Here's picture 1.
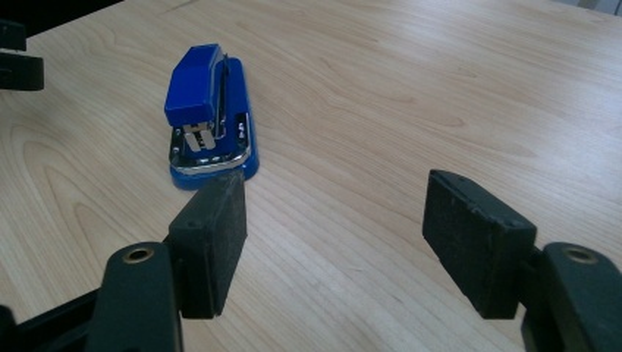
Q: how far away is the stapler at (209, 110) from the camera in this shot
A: roughly 17.3 centimeters
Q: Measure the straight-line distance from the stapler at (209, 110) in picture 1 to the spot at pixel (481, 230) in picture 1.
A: roughly 14.6 centimeters
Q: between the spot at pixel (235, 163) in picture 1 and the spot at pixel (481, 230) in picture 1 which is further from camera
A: the spot at pixel (235, 163) in picture 1
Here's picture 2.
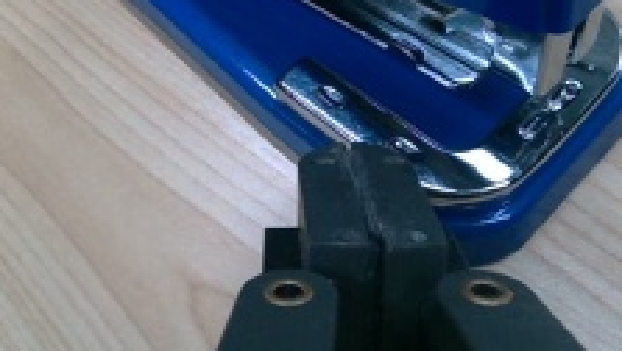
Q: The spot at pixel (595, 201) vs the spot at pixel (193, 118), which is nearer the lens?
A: the spot at pixel (595, 201)
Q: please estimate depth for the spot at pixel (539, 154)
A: roughly 10.1 centimeters
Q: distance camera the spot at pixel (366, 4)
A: roughly 11.6 centimeters
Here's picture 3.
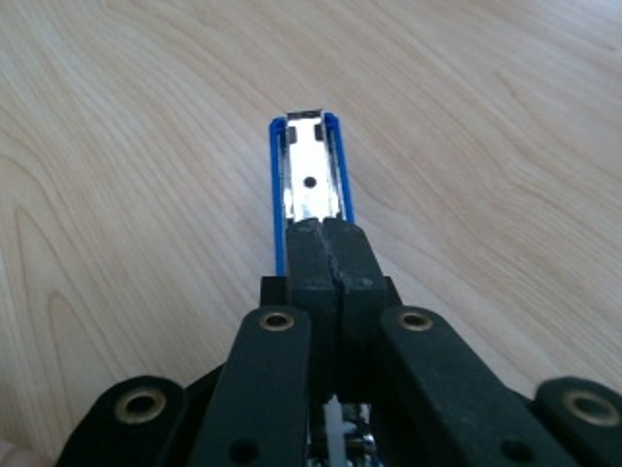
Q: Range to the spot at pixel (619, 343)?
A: roughly 14.4 centimeters
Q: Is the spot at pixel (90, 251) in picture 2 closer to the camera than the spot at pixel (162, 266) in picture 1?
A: no
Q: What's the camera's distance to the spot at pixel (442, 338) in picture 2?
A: roughly 6.9 centimeters
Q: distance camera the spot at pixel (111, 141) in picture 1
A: roughly 24.0 centimeters
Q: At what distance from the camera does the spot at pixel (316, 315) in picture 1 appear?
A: roughly 15.8 centimeters
